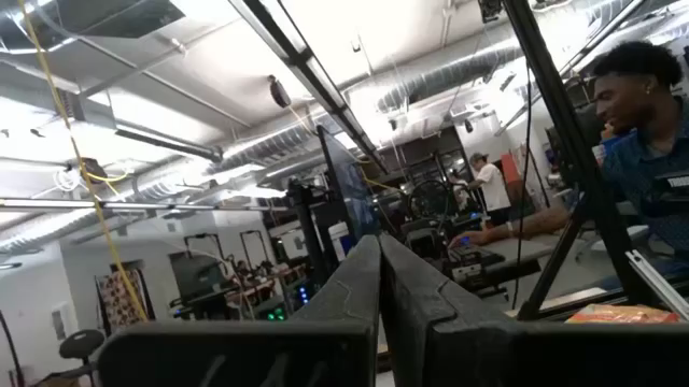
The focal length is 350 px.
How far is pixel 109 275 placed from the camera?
5.302 meters

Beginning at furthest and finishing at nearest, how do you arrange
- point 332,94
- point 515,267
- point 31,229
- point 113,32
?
point 31,229 → point 332,94 → point 113,32 → point 515,267

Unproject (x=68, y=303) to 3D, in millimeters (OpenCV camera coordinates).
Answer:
(-4098, 1572, 5065)

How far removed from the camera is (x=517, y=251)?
1.152 m

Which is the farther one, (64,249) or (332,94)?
(64,249)

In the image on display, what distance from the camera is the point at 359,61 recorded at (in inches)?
143.49

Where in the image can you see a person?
[635, 128]

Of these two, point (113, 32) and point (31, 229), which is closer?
point (113, 32)

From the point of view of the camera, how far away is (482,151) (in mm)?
4743

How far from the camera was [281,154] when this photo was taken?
4.706 m

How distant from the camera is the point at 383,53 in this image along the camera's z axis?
362.9 centimetres

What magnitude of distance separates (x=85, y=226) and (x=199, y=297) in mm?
2583

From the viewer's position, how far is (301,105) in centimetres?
412.8

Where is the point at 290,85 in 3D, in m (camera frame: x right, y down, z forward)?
(-0.616, -1.204, 3.759)

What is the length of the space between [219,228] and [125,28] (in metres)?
3.505

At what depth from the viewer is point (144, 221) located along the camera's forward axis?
535.2 centimetres

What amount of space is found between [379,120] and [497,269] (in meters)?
3.580

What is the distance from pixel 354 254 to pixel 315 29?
10.667ft
